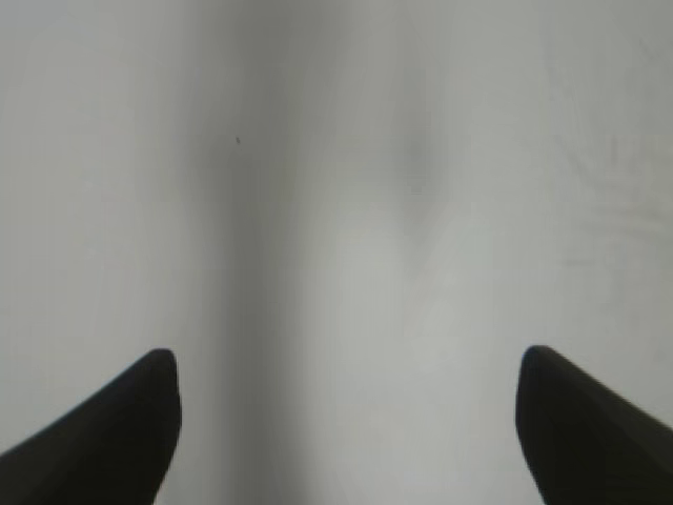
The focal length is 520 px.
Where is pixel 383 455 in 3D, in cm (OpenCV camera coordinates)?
(2.9, 13.4, 31.8)

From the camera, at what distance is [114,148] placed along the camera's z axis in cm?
30.8

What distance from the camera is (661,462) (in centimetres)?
7.1

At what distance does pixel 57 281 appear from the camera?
1.046 feet

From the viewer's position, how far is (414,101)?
0.293 m

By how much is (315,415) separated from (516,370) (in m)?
0.123

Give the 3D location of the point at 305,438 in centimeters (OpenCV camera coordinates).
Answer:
(-1.9, 12.5, 32.0)

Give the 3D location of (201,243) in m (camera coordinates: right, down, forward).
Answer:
(-0.081, 0.005, 0.310)

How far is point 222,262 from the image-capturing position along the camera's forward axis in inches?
12.23

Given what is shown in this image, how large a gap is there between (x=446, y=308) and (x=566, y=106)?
13.1 cm

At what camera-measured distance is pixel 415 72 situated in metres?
0.292

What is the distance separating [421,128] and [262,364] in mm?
169

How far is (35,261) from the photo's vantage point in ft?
1.044

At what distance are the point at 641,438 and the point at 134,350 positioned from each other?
29.9cm

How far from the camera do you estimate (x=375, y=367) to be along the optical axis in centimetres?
31.2

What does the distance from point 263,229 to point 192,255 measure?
4.6 cm

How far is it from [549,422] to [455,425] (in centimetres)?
23.0

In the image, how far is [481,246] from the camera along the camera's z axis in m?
0.299
